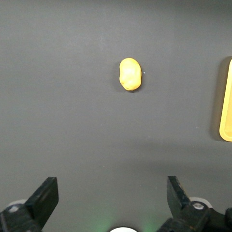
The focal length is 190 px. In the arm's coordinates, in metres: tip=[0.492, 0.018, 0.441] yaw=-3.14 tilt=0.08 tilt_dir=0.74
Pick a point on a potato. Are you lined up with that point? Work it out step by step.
Potato: pixel (130, 74)
Where the gripper would land: (130, 117)
Error right in the picture ~ 0.004 m
Error up in the picture ~ 0.130 m
Picture right, in the arm's axes = (cos(yaw), sin(yaw)) = (cos(-3.14), sin(-3.14)) = (-1.000, -0.002)
Picture up, in the arm's axes = (-sin(yaw), cos(yaw)) = (0.002, -1.000)
Move = error right * picture right + error up * picture up = 0.004 * (-1.000, -0.002) + 0.130 * (0.002, -1.000) = (-0.004, -0.130) m
New position = tip + move = (0.492, 0.018) + (-0.004, -0.130) = (0.488, -0.112) m
Distance to move = sqrt((-0.004)**2 + (-0.130)**2) = 0.130 m
Lined up (within 0.02 m)? 0.130 >= 0.02, so no
